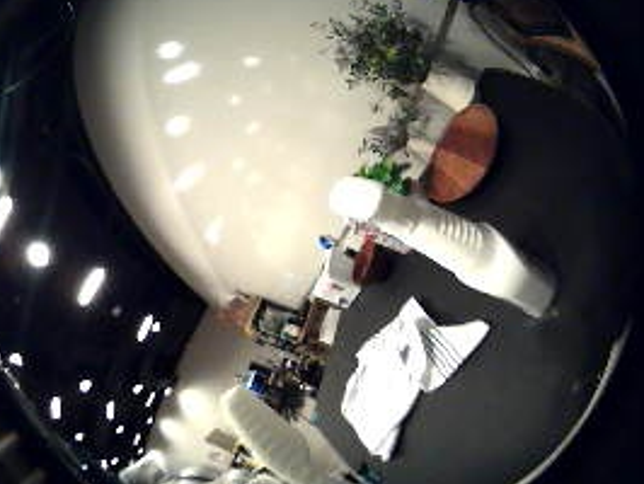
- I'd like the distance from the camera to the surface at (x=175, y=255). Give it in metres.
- Around 2.928 metres.
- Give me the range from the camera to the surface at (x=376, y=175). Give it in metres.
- Around 0.470 metres.
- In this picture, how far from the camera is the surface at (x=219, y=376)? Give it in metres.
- Around 4.469 metres.
